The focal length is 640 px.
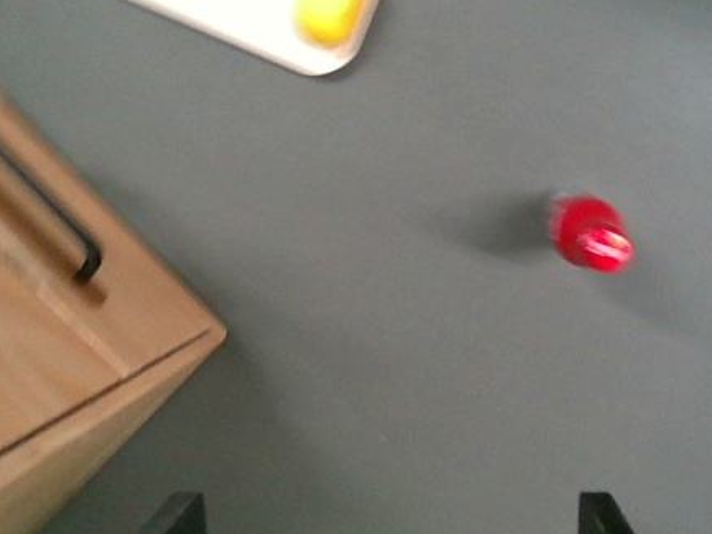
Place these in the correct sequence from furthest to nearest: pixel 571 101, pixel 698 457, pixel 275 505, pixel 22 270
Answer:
pixel 275 505
pixel 698 457
pixel 571 101
pixel 22 270

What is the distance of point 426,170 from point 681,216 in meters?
0.23

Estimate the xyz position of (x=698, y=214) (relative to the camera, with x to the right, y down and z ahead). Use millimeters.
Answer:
(305, -47, 536)

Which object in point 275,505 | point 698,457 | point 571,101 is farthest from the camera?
point 275,505

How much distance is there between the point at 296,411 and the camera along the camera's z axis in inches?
25.59

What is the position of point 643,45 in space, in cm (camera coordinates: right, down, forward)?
(24.5, -19.0, 52.0)

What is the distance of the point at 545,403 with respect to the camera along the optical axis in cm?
59.7

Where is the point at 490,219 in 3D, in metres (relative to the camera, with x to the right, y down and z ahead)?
(0.124, -0.044, 0.574)

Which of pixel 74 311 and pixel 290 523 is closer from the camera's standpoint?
pixel 74 311

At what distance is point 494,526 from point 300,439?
0.719ft

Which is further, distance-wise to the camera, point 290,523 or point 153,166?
point 290,523

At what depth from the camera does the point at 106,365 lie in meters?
0.48

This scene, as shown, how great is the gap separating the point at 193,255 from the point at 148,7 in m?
0.23

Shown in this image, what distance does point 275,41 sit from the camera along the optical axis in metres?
0.58

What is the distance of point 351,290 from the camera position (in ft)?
2.01

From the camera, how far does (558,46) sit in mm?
535

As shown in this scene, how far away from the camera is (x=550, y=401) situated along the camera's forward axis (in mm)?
596

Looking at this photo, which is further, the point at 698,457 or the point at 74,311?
the point at 698,457

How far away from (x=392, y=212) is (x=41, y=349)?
303 millimetres

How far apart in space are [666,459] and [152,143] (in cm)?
58.2

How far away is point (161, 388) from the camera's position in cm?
55.8

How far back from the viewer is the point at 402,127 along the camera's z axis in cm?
57.5

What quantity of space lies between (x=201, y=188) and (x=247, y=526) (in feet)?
1.19
